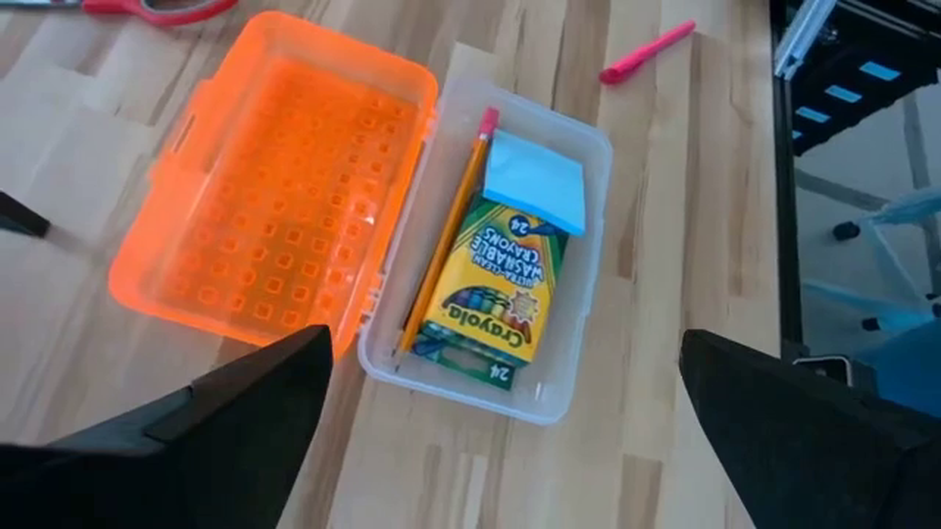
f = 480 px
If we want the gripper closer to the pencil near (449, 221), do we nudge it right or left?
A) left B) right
A
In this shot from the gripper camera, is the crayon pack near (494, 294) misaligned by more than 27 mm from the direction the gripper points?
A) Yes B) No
A
